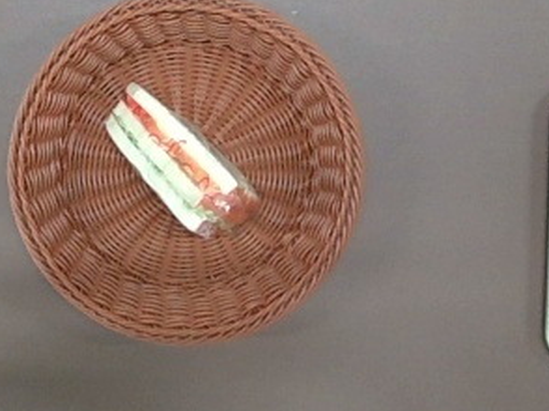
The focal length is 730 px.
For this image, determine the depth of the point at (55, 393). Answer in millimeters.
633 millimeters

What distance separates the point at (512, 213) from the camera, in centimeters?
66.3 centimeters

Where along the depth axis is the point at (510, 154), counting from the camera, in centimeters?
65.3 centimeters

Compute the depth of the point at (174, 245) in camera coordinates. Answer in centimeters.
61.7 centimeters

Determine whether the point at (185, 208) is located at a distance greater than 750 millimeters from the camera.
no

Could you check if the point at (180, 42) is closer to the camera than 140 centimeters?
yes

